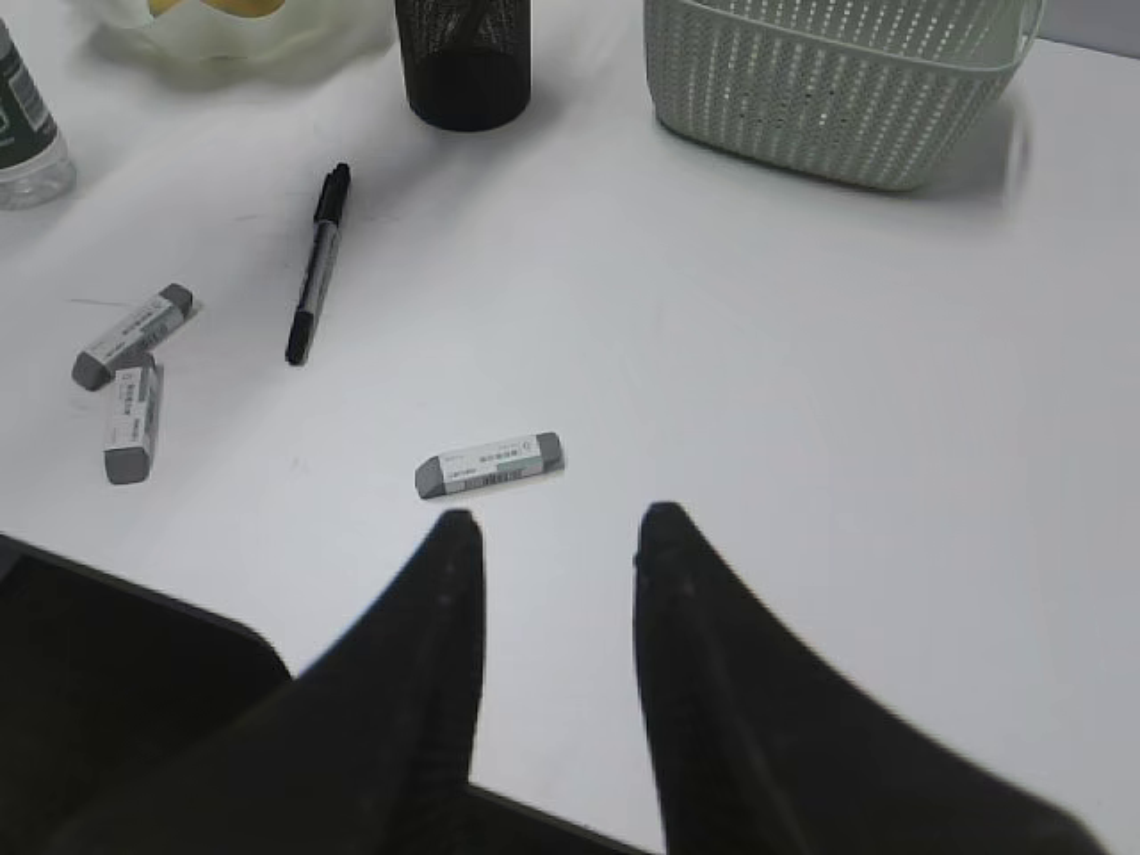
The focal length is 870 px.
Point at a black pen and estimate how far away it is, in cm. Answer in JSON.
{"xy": [330, 209], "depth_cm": 46.2}
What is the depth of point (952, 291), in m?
0.454
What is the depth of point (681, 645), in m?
0.090
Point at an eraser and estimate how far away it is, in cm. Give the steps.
Location: (521, 458)
Endpoints: (416, 480), (561, 450)
Size in the image = √((561 - 416)² + (480 - 450)²) = 148 px
Real size ≈ 6.3 cm
Distance from the camera = focal length × real size / size in the image = 870 × 6.3 / 148 = 37.0 cm
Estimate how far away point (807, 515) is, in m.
0.375
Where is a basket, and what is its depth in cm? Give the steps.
Location: (845, 89)
Endpoints: (652, 95), (998, 95)
Size in the image = 998 - 652 = 346 px
Real size ≈ 17.9 cm
Distance from the camera = focal length × real size / size in the image = 870 × 17.9 / 346 = 45.0 cm
